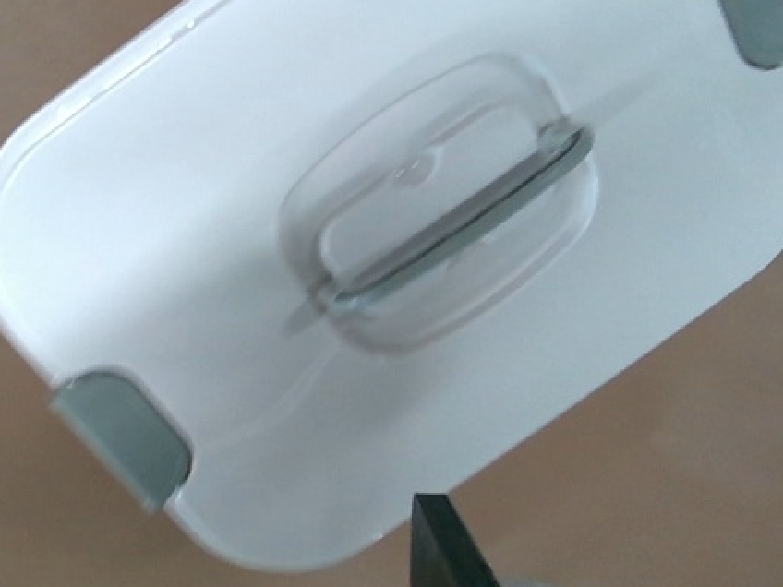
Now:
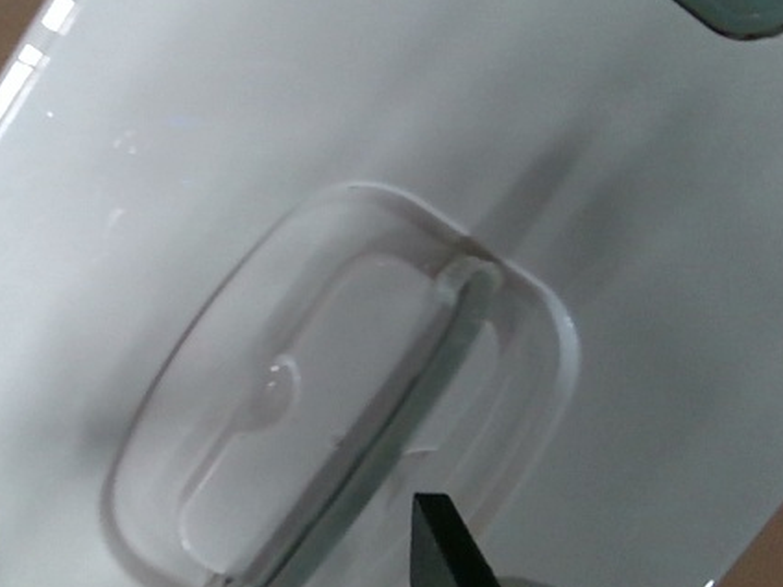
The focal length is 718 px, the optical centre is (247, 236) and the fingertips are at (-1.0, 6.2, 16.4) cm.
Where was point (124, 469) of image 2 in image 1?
[303, 184]
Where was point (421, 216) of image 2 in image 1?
[545, 95]
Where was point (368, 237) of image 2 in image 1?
[508, 95]
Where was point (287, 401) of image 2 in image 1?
[425, 175]
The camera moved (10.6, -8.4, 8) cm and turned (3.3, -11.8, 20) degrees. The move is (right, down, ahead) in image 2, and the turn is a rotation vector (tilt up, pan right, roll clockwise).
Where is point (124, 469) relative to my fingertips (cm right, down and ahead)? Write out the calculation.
Same point in image 1: (303, 184)
Lens distortion: small
Corrected for the turn = (303, 184) rotated by (-3.3, 11.8, -20) degrees = (438, 181)
Parallax in x = 438 - 124 = 314 px
Pixels from centre = 438 - 247 = 191 px
Depth = (focal length * move right - pixels from centre * move ahead) / parallax = (718 * 10.6 - 191 * 8) / 314 = (7610.8 - 1528) / 314 = 6082.8 / 314 = 19.4 cm
Right of the camera = (x - centre x) * depth / focal length = (124 - 247) * 19.4 / 718 = -3.3 cm
Down from the camera = (y - centre y) * depth / focal length = (469 - 236) * 19.4 / 718 = 6.3 cm
From the fingertips = (right, down, depth) - fingertips = (-3.3, 6.3, 19.4) - (-1.0, 6.2, 16.4) = (-2.3, 0.1, 3.0) cm
Is that point where the fingertips would close? no
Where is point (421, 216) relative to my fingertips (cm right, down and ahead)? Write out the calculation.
Same point in image 1: (545, 95)
Lens distortion: small
Corrected for the turn = (545, 95) rotated by (-3.3, 11.8, -20) degrees = (659, -5)
Parallax in x = 659 - 421 = 238 px
Pixels from centre = 659 - 247 = 412 px
Depth = (focal length * move right - pixels from centre * move ahead) / parallax = (718 * 10.6 - 412 * 8) / 238 = (7610.8 - 3296) / 238 = 4314.8 / 238 = 18.1 cm
Right of the camera = (x - centre x) * depth / focal length = (421 - 247) * 18.1 / 718 = 4.4 cm
Down from the camera = (y - centre y) * depth / focal length = (216 - 236) * 18.1 / 718 = -0.5 cm
From the fingertips = (right, down, depth) - fingertips = (4.4, -0.5, 18.1) - (-1.0, 6.2, 16.4) = (5.4, -6.7, 1.7) cm
Is that point where the fingertips would close? no
